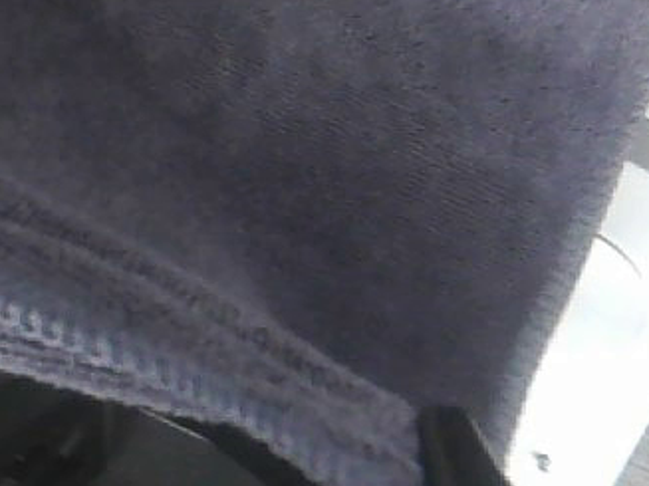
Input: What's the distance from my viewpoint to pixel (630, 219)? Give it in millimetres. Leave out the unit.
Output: 402
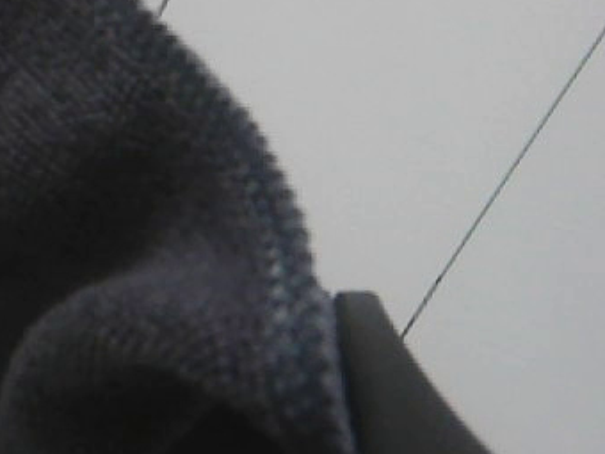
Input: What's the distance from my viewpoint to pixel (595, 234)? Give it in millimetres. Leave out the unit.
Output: 886
